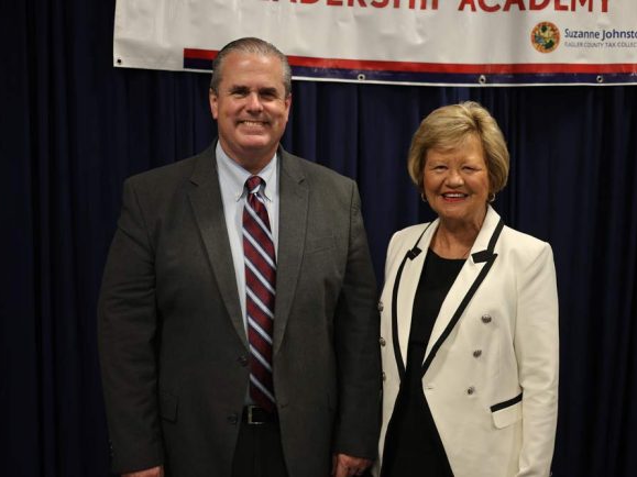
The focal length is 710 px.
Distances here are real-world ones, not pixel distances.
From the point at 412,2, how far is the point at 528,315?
50.6 inches

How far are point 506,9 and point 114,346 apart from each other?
1.81 meters

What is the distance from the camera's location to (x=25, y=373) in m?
2.42

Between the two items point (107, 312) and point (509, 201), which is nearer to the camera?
point (107, 312)

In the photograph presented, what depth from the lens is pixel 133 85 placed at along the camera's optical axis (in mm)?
2458

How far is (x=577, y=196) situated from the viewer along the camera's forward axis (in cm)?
273

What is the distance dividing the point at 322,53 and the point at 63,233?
1.09 m

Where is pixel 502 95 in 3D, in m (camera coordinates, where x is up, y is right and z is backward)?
(0.54, 0.69, -2.66)

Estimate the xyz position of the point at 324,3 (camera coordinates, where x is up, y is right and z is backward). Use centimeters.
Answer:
(82, 2, -247)

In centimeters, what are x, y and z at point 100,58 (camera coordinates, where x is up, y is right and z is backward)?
(62, -75, -242)

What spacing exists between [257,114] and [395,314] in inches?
25.0

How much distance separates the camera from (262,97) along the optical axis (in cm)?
180

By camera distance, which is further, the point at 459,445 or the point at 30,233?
the point at 30,233

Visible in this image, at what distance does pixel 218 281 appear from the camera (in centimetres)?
175

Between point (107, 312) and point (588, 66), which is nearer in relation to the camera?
point (107, 312)

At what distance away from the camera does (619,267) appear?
2.74 metres

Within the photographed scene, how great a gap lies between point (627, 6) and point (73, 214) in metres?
2.11

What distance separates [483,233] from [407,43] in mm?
972

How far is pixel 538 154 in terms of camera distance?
271 cm

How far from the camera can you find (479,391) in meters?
1.78

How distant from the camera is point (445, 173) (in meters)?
1.85
